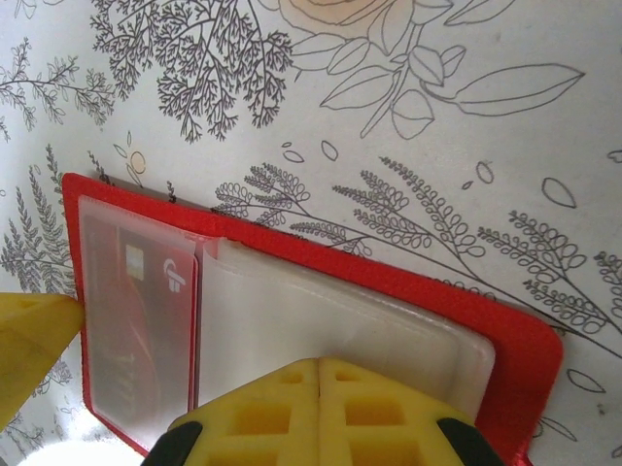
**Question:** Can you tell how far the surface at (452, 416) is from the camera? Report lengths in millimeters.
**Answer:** 63 millimeters.

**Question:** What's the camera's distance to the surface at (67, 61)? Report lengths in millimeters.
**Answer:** 135 millimeters.

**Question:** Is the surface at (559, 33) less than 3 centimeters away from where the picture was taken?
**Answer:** No.

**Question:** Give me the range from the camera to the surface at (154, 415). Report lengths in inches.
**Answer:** 5.5 inches.

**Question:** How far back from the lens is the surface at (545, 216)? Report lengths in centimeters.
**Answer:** 7.0 centimeters.

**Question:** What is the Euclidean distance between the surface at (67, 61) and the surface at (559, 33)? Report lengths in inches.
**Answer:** 5.9 inches.

